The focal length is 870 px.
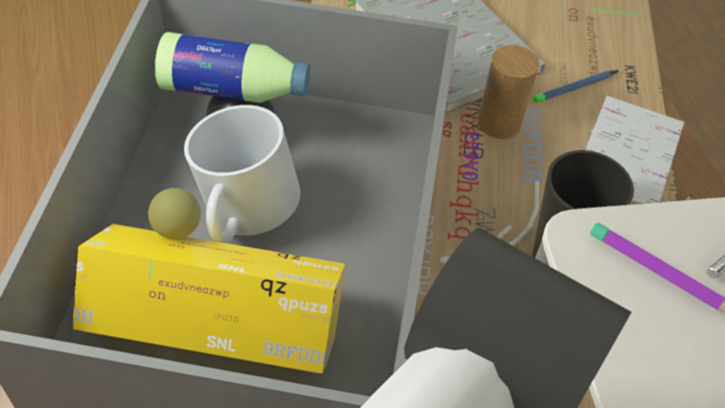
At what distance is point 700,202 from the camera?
57.1 centimetres

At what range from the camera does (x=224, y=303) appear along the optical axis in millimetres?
674

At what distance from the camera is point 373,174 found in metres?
0.863

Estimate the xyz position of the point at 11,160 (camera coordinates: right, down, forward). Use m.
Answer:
(-0.344, -0.043, 0.855)

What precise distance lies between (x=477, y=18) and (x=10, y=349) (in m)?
0.629

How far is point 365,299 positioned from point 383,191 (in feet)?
0.411

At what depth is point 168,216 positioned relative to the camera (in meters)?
0.702

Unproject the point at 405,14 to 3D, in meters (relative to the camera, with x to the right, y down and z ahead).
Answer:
(0.050, -0.217, 0.997)

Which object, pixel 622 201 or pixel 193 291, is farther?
pixel 622 201

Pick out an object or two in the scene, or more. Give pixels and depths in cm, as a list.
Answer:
- pen (574, 86): 94.9 cm
- cylinder (507, 91): 85.2 cm
- ball (174, 214): 70.3 cm
- box (209, 297): 67.4 cm

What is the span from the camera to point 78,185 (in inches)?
28.71

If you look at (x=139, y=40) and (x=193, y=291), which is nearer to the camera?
(x=193, y=291)

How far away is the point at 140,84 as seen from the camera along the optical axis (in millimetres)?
842

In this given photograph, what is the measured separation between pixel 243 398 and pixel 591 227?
264mm

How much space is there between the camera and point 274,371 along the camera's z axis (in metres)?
0.725

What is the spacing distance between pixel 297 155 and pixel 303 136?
2.6cm

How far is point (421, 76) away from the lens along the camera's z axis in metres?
0.877
